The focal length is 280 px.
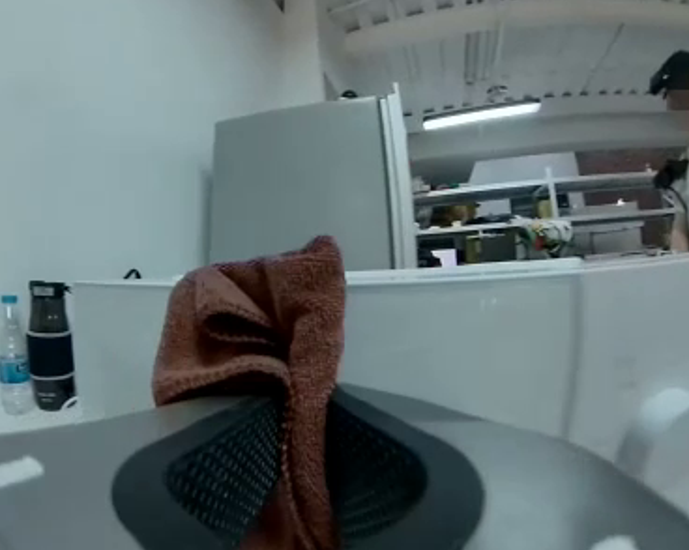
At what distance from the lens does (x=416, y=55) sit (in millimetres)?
2097

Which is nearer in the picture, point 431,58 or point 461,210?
point 431,58

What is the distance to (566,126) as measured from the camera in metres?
2.971

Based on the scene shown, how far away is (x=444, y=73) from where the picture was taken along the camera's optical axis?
237.0cm

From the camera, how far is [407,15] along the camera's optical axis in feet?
5.434

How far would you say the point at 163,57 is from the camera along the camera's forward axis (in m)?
0.639

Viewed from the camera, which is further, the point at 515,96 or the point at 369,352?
the point at 515,96

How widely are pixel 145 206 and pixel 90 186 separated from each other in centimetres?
16.3

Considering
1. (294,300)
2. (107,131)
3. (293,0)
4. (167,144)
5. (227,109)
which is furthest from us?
(293,0)

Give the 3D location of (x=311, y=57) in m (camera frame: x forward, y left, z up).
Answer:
(1.335, 0.163, 1.240)

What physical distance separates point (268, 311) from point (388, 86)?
3197mm

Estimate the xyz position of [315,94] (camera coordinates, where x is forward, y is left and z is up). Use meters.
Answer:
(1.327, 0.140, 0.963)

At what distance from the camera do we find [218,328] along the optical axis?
10.3 centimetres

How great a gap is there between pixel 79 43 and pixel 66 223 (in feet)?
1.537

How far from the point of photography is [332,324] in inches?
4.00

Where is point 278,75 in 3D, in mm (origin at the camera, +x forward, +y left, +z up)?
(1327, 354, 1114)

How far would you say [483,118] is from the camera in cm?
245.7

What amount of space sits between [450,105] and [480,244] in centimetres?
168.4

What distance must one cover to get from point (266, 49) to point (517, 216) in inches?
115.30

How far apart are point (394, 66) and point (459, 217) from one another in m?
1.814

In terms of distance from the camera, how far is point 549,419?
0.096 meters

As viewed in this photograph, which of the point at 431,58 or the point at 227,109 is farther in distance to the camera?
the point at 431,58

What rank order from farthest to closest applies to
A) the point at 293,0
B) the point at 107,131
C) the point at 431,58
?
the point at 431,58 > the point at 293,0 > the point at 107,131
